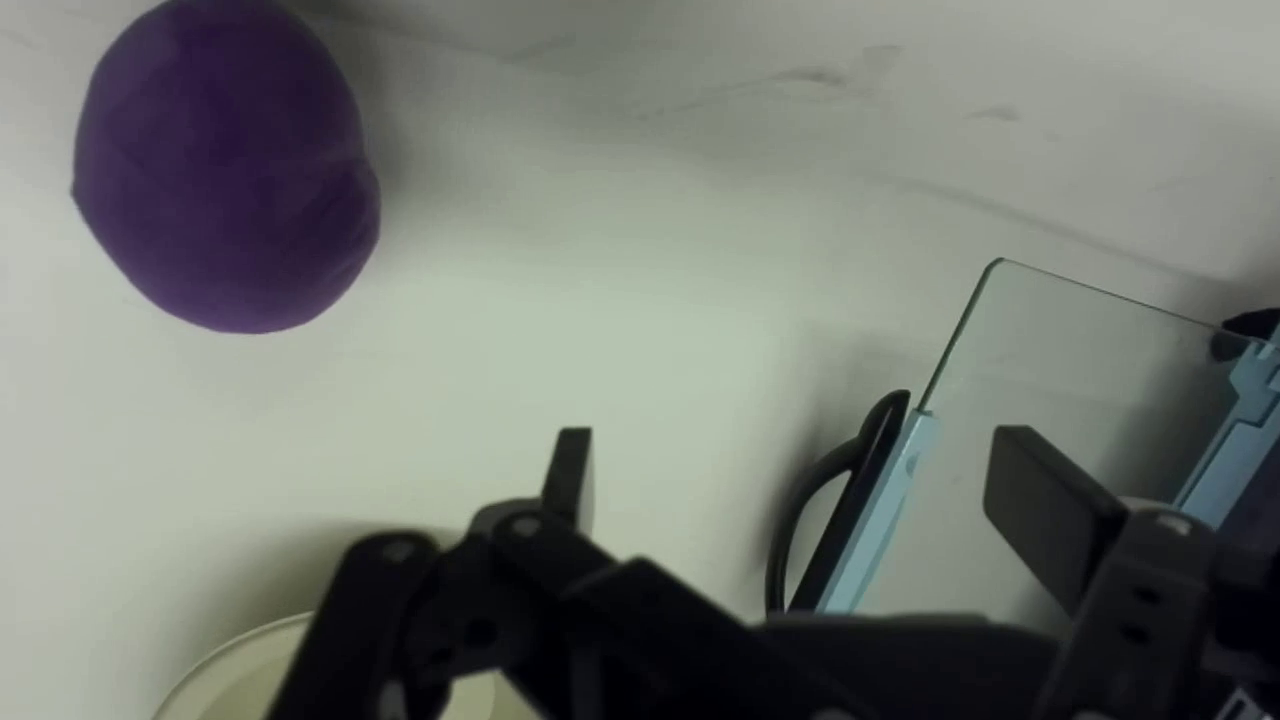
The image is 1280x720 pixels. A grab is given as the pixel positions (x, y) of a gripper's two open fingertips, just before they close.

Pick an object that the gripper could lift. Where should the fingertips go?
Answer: [[766, 470], [911, 502]]

